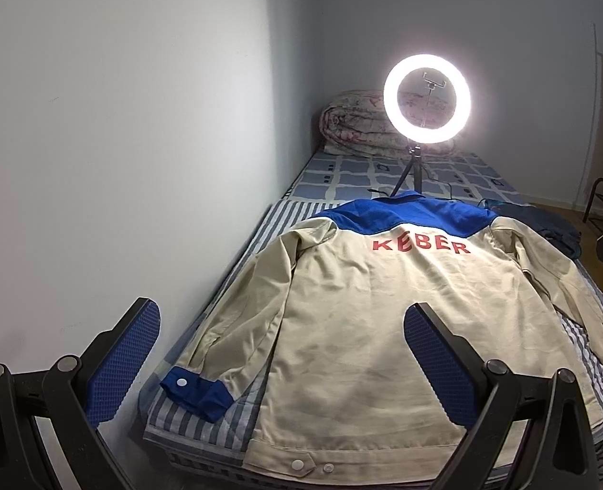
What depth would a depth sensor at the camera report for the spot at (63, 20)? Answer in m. around 0.142 m
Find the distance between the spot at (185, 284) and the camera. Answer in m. around 0.480 m
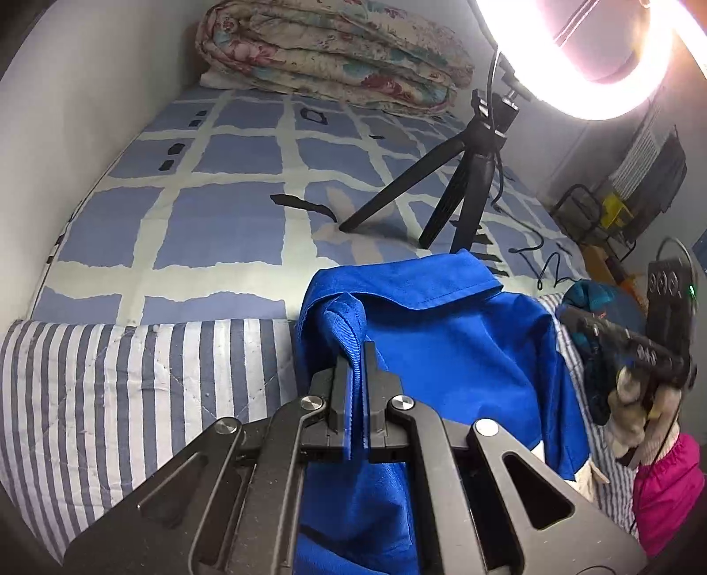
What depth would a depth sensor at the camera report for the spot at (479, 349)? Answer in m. around 0.186 m
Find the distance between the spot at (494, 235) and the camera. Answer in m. around 0.398 m
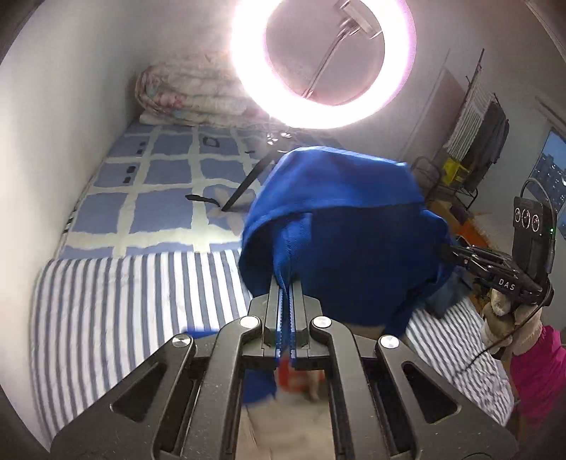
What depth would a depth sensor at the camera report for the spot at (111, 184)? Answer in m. around 0.387 m
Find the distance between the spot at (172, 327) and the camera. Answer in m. around 0.230 m
